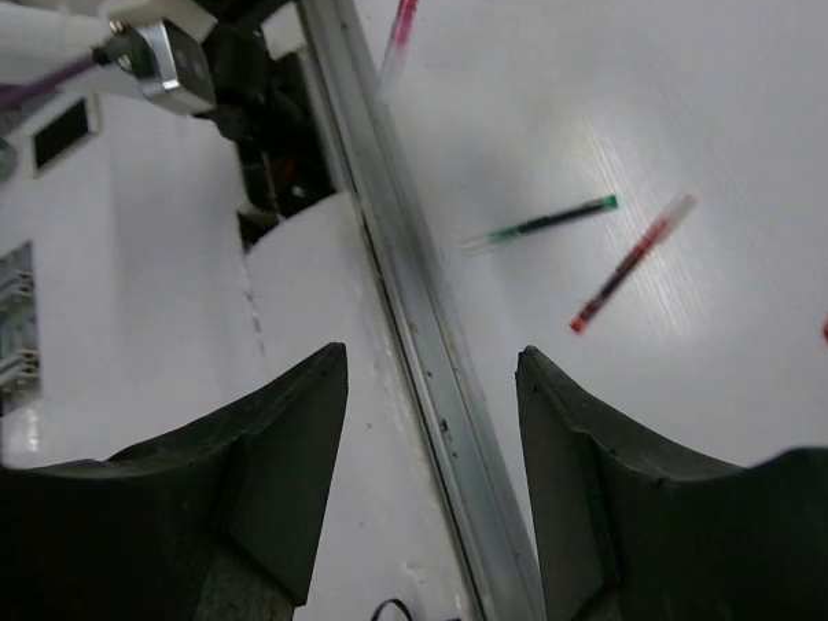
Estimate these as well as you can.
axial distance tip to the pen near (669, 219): 0.24 metres
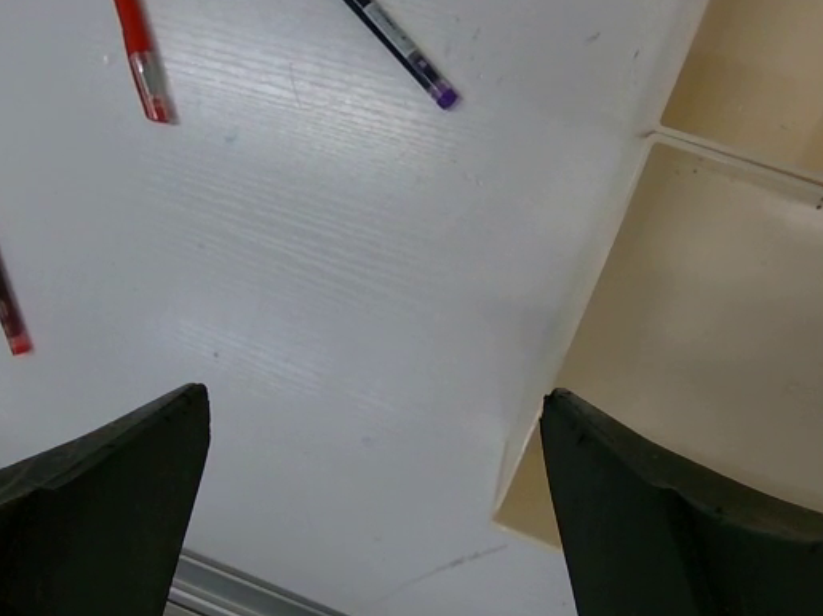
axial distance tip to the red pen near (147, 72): 0.22 metres
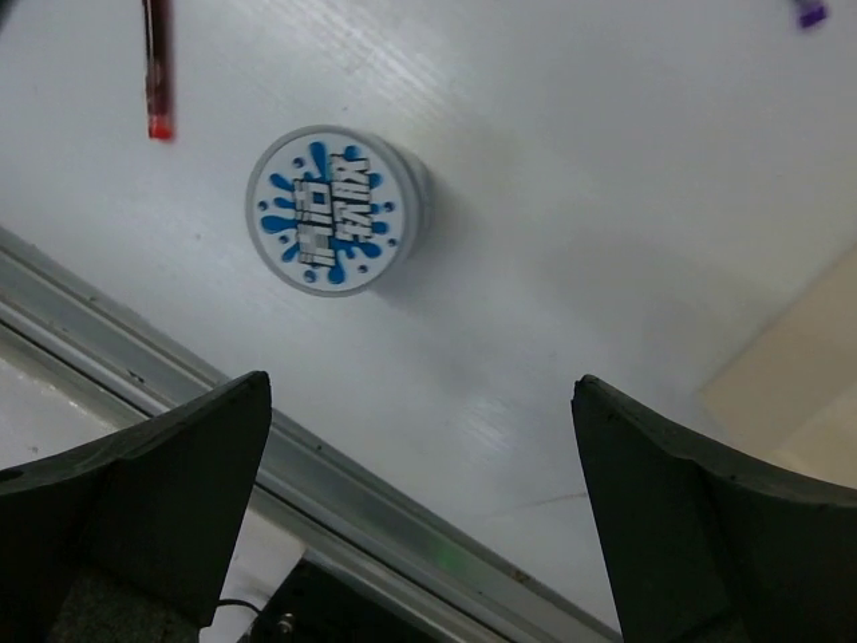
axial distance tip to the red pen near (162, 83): 0.16 metres
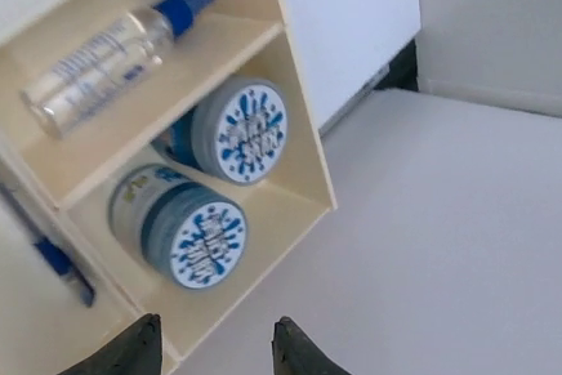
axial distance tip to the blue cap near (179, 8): 0.22 metres
